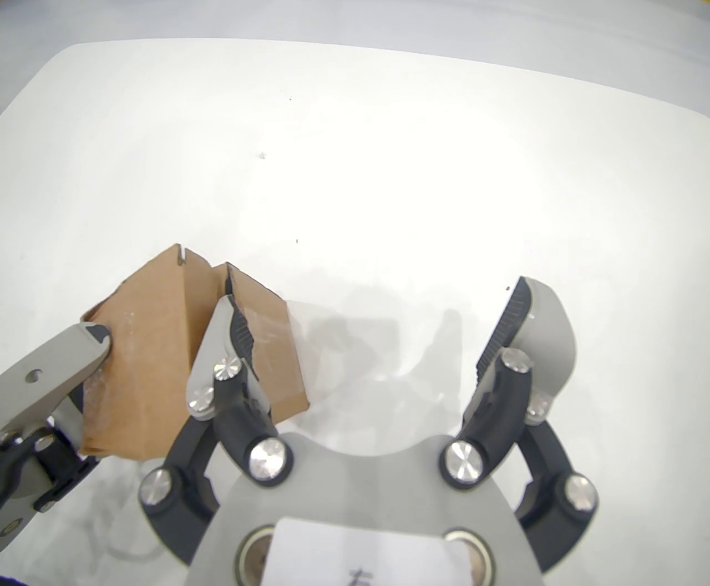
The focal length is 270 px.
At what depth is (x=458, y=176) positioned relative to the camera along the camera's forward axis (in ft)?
0.79

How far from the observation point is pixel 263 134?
0.905 ft

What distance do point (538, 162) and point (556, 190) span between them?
32 mm

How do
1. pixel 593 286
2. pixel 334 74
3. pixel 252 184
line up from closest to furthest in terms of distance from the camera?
pixel 593 286
pixel 252 184
pixel 334 74

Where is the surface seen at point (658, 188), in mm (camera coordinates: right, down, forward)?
(268, -78, 227)

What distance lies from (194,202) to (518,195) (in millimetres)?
301

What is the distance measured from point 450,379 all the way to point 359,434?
0.07 metres

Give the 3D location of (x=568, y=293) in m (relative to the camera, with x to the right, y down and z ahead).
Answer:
(0.156, 0.014, 0.200)

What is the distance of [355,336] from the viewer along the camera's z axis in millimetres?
199

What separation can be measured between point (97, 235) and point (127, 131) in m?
0.14

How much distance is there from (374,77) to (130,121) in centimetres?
30.2

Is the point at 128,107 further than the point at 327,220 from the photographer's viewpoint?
Yes

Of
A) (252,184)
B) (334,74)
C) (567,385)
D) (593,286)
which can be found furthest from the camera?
(334,74)

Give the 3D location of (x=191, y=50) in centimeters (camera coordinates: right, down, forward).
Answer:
(-24.1, -31.2, 34.5)

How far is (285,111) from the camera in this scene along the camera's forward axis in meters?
0.28

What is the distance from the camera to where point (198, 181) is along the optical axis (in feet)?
0.85

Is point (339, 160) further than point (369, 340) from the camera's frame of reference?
Yes

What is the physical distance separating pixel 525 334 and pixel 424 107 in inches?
10.60

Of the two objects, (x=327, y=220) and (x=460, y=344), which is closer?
(x=460, y=344)

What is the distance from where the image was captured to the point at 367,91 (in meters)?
0.29

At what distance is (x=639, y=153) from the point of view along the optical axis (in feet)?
0.79

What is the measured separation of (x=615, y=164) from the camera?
238 millimetres

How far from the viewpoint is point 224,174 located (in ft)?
0.85
